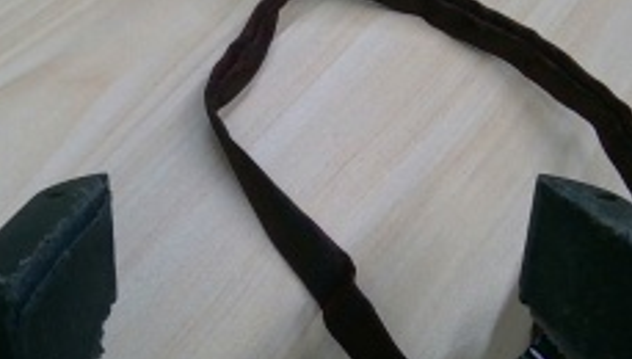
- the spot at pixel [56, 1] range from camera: 7.5 in
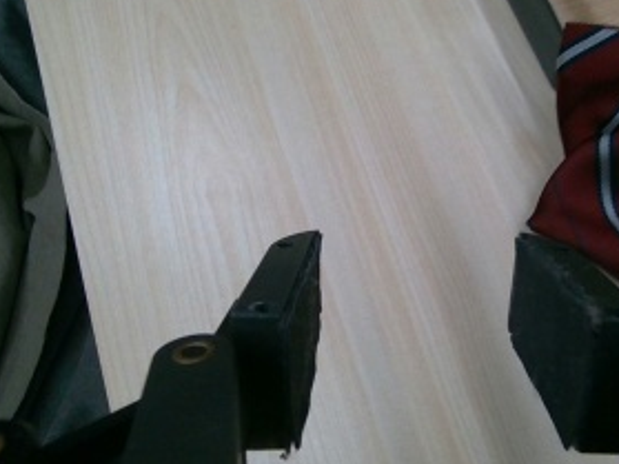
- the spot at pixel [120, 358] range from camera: 8.7 in
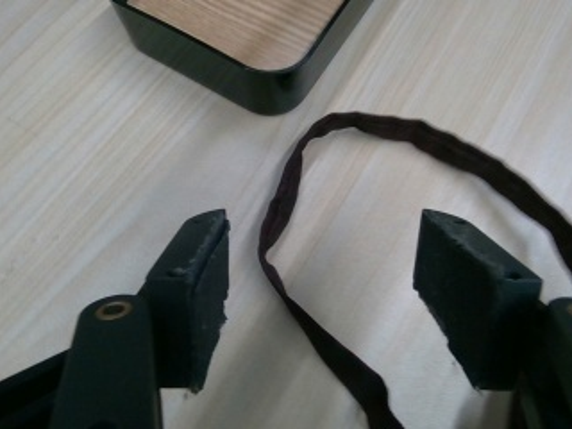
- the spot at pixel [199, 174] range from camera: 6.5 in
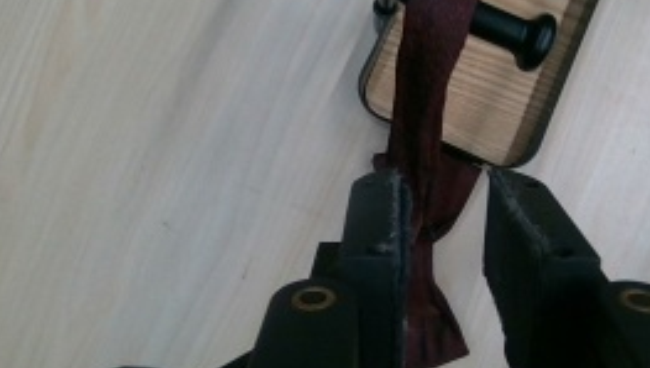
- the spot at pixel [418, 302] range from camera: 11.3 in
